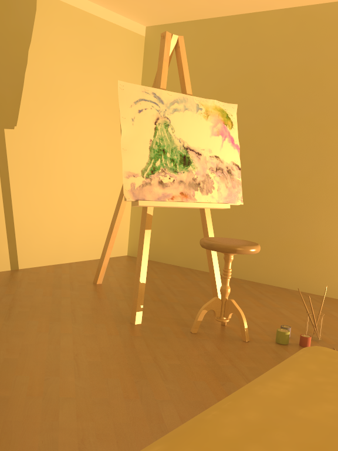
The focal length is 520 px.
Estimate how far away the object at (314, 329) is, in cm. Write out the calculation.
Endpoints: (322, 314), (319, 340)
True size ≈ 15.7 cm
Apparent size = √((322 - 319)² + (340 - 314)²) = 26 px
Depth = focal length × true size / apparent size = 520 × 15.7 / 26 = 314.0 cm
